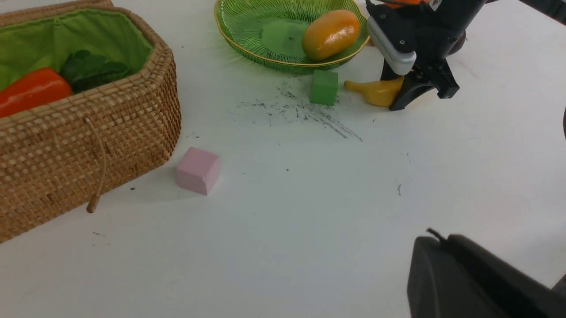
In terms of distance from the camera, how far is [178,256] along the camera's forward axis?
400mm

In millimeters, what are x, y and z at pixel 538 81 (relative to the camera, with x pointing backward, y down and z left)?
(-660, -137, -414)

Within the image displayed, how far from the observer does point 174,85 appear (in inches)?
17.45

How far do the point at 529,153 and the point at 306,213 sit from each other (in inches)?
12.78

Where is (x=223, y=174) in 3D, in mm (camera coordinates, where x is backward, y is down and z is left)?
(-467, 12, 74)

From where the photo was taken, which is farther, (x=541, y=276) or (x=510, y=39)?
(x=510, y=39)

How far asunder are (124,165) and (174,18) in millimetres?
357

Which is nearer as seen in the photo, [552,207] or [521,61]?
[552,207]

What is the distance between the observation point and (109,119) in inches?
14.67

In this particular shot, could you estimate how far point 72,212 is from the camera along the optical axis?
415 millimetres

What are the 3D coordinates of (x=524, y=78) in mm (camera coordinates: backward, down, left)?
(-661, -142, -392)

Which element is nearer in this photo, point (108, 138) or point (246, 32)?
point (108, 138)

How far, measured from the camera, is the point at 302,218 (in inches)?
17.53

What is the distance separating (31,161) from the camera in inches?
13.75

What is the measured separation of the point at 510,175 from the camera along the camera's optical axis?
50.8 cm

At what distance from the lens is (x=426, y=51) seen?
0.479m

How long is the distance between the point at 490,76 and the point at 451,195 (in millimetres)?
285

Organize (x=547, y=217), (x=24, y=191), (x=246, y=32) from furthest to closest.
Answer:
1. (x=246, y=32)
2. (x=547, y=217)
3. (x=24, y=191)

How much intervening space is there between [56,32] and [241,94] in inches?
9.09

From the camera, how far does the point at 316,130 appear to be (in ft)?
1.750

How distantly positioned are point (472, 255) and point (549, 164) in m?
0.520

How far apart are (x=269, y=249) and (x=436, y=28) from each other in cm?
31.1

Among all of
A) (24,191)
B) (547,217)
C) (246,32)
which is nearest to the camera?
(24,191)
